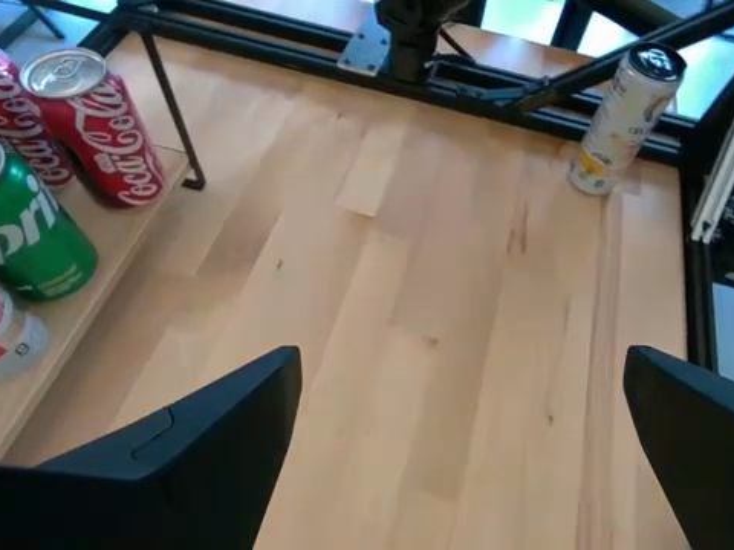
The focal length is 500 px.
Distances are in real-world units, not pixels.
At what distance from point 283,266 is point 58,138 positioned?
0.665 ft

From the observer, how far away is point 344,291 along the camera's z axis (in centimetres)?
47.6

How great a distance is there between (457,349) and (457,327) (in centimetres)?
2.2

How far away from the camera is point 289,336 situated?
45.2 cm

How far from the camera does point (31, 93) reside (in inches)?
14.19

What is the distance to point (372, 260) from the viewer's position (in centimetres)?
49.6

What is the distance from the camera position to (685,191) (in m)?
0.555

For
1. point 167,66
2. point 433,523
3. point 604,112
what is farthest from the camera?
point 167,66

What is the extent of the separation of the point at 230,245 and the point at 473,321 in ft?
0.815

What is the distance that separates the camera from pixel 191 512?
0.222 feet

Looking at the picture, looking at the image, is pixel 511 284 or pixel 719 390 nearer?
pixel 719 390

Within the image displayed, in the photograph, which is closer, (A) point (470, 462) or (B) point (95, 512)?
(B) point (95, 512)

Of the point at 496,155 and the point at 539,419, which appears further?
the point at 496,155

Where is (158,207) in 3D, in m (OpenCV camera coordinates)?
(-0.188, -0.062, 0.467)

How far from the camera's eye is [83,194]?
467mm

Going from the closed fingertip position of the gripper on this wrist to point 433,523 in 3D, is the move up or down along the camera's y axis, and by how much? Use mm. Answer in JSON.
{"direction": "down", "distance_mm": 171}

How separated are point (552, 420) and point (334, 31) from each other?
54.2 cm

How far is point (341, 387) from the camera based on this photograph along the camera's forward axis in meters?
0.428

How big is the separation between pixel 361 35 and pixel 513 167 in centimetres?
26.6

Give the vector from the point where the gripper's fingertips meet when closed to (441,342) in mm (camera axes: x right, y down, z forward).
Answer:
(49, 42, 342)

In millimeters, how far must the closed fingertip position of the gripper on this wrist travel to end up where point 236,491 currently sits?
52

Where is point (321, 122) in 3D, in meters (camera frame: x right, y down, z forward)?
(-0.051, -0.179, 0.591)

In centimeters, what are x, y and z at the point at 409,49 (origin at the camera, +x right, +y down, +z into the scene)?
(4.9, -25.9, 56.7)

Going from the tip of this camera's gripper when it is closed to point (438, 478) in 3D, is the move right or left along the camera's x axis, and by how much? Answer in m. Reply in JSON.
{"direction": "right", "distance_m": 0.037}

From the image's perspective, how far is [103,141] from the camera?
389 mm

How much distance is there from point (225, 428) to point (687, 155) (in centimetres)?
65.1

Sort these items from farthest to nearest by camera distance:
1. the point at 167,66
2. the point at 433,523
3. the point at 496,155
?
the point at 167,66 → the point at 496,155 → the point at 433,523
